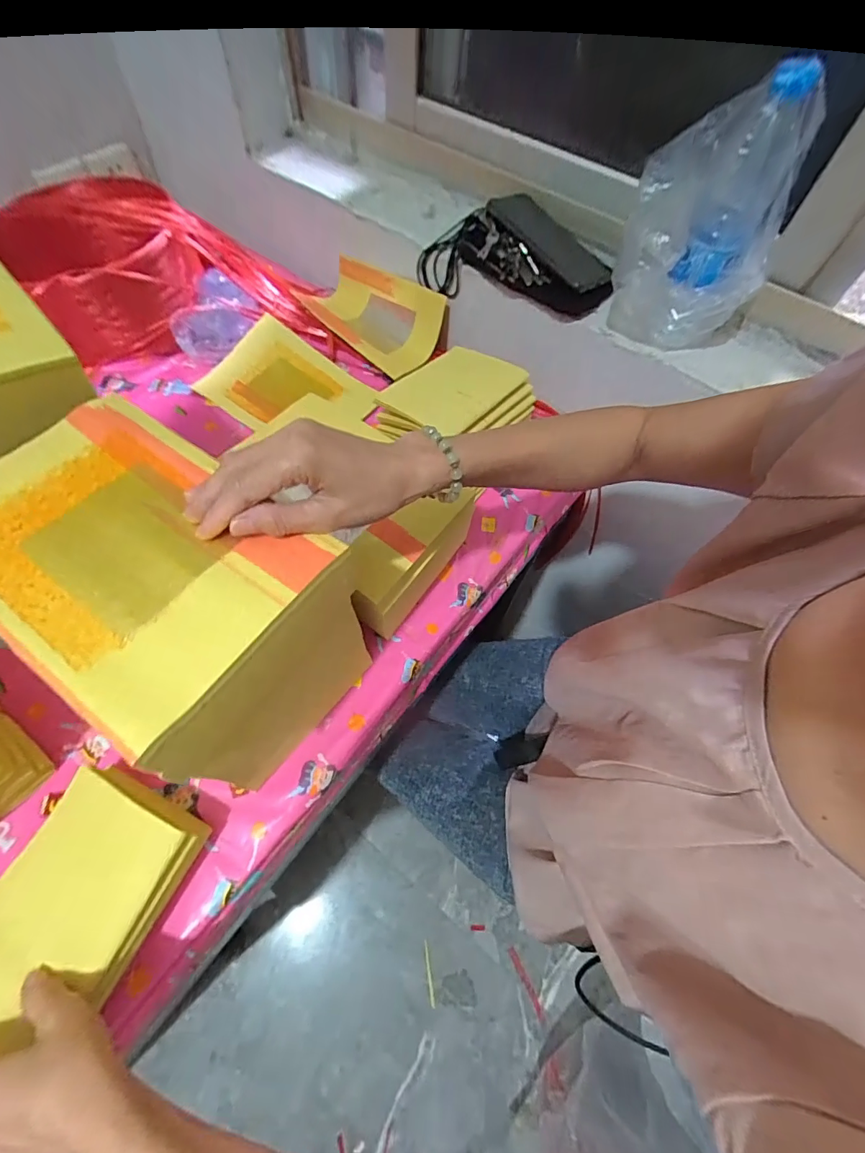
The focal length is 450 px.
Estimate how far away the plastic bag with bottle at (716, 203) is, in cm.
44.3
